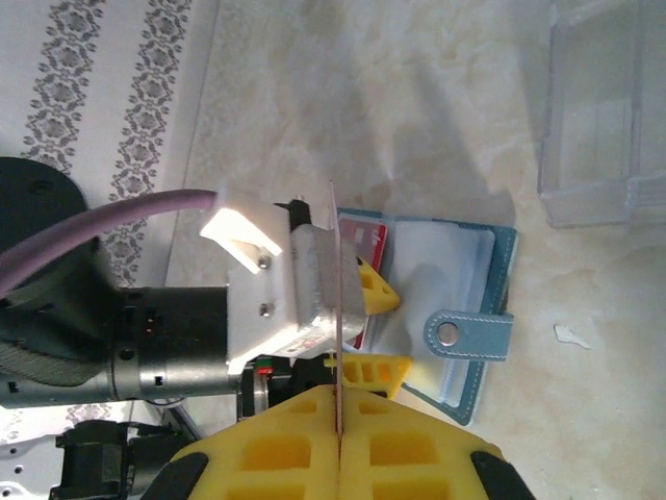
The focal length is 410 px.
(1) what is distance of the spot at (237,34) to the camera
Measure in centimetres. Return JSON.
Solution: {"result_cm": 62.3}
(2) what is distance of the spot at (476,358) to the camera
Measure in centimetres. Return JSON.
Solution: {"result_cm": 18.9}
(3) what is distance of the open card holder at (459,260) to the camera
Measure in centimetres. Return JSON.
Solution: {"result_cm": 22.5}
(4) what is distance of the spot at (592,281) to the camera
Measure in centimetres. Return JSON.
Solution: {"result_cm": 17.6}
